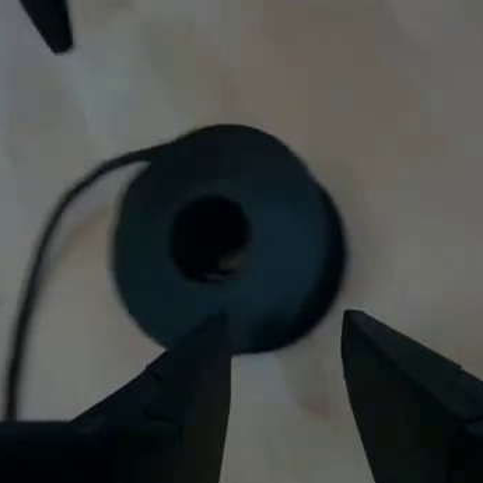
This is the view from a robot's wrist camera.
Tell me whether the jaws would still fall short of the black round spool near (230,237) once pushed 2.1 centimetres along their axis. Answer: yes
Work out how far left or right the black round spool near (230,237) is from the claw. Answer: left: 1.5 centimetres
